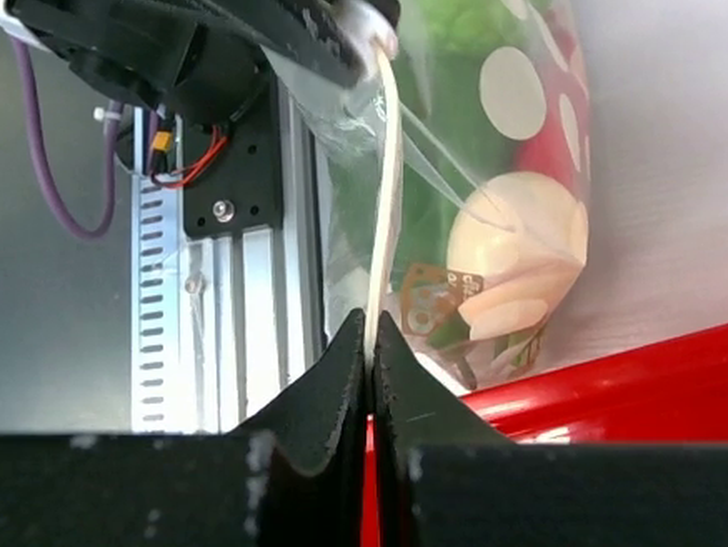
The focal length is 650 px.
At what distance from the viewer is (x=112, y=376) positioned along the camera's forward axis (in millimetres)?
438

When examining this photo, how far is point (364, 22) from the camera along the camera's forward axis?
5.17 inches

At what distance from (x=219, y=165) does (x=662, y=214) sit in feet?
0.874

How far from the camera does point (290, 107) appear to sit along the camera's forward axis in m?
0.419

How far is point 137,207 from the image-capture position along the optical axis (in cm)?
45.5

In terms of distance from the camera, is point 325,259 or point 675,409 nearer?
point 675,409

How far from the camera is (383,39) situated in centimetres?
13.3

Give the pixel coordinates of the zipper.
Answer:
(392, 197)

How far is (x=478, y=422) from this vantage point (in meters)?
0.089

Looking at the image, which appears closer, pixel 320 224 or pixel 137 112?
pixel 320 224

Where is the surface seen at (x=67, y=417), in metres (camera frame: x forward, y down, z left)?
(0.447, 0.099, 0.203)

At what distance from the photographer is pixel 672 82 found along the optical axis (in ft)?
1.090

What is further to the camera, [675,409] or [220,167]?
[220,167]

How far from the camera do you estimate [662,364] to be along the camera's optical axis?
25.8 centimetres

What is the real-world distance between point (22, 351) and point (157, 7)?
1.346 ft

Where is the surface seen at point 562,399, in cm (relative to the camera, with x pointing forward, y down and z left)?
(27.6, 5.3, -8.4)

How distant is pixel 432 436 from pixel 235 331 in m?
0.336

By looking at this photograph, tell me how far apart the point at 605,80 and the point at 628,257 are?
0.097 m
